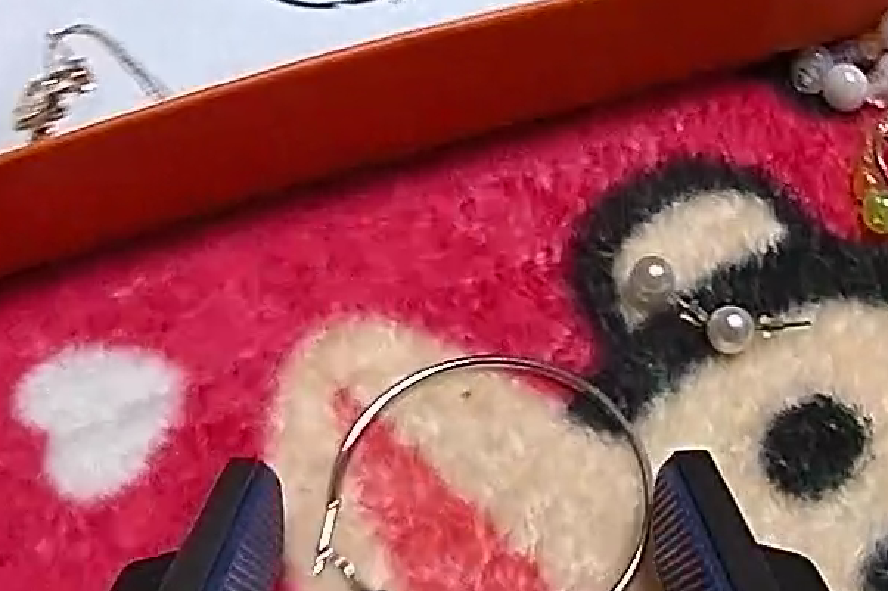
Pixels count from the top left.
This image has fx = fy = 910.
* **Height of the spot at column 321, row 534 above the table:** 0.0 centimetres
